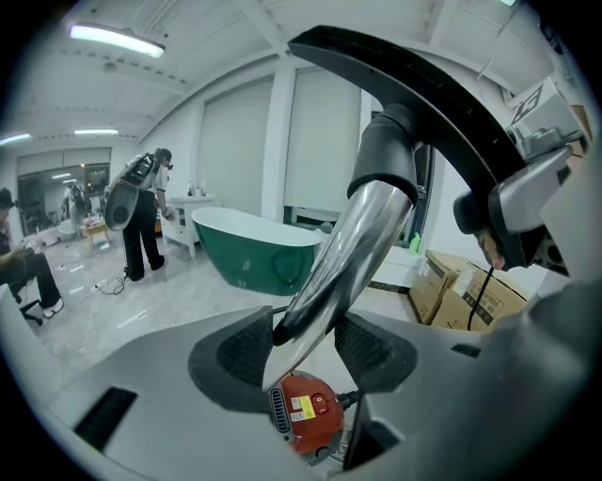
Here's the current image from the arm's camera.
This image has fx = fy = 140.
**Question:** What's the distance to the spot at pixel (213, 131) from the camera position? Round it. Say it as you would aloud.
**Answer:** One hundred seventy-five centimetres.

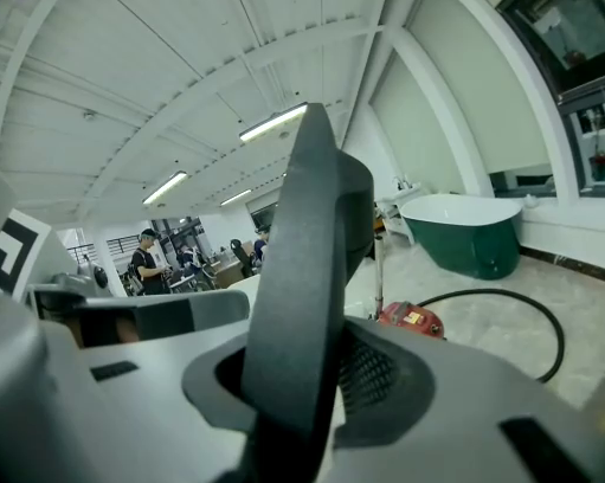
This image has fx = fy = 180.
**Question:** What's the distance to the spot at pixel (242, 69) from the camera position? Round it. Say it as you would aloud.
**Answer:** One hundred thirty-five centimetres.

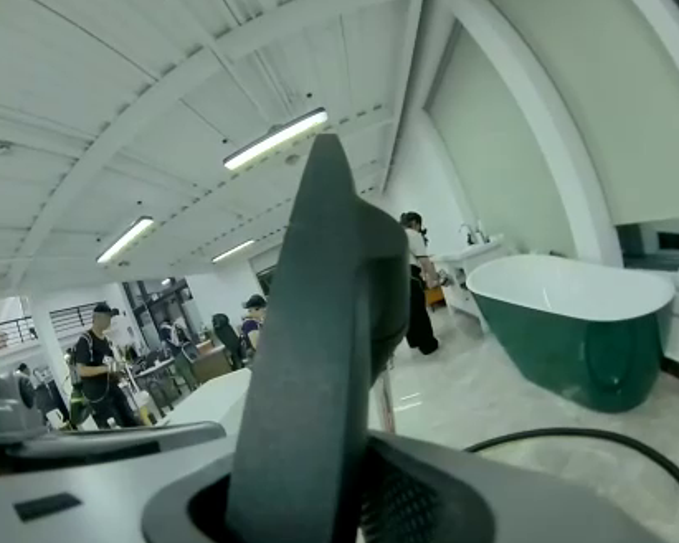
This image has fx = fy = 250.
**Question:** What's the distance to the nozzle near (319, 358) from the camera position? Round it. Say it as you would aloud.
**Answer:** Six centimetres.

